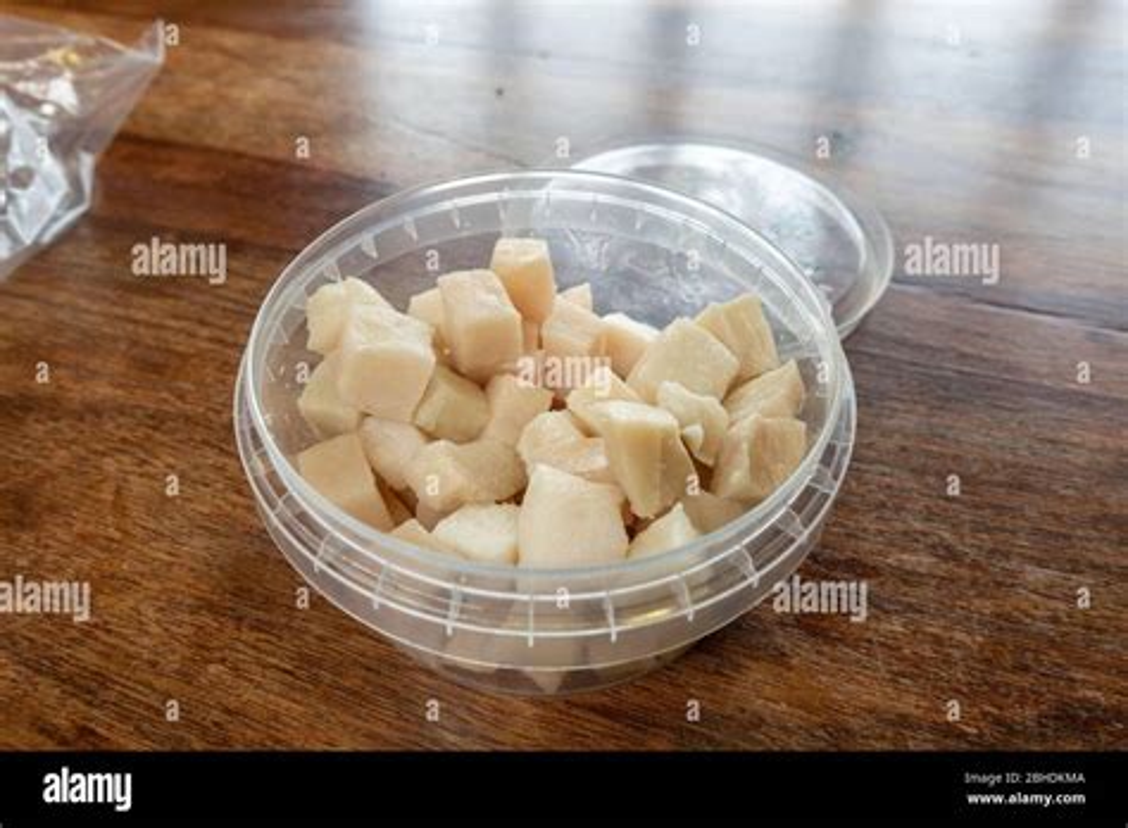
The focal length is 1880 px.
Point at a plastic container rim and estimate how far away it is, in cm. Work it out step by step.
Pixel: (546, 179)
Opposite edges: (246, 369), (846, 369)
Span in the image = 846 - 246 = 600 px
Physical span ≈ 12.5 cm
Depth = focal length * physical span / span in the image = 1880 * 12.5 / 600 = 39.2 cm
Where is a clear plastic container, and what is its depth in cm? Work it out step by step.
Pixel: (508, 600)
Opposite edges: (260, 505), (841, 353)
Span in the image = sqrt((841 - 260)^2 + (505 - 353)^2) = 601 px
Physical span ≈ 11.2 cm
Depth = focal length * physical span / span in the image = 1880 * 11.2 / 601 = 35.0 cm
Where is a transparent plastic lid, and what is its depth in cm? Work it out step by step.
Pixel: (774, 212)
Opposite edges: (619, 146), (891, 272)
Span in the image = sqrt((891 - 619)^2 + (272 - 146)^2) = 300 px
Physical span ≈ 7.3 cm
Depth = focal length * physical span / span in the image = 1880 * 7.3 / 300 = 45.7 cm
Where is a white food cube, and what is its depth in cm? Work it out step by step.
Pixel: (684, 362)
Opposite edges: (634, 367), (734, 358)
Span in the image = sqrt((734 - 634)^2 + (367 - 358)^2) = 100 px
Physical span ≈ 2.0 cm
Depth = focal length * physical span / span in the image = 1880 * 2.0 / 100 = 37.6 cm
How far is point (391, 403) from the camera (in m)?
0.362
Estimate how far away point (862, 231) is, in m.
0.454
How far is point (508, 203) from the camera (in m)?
0.408
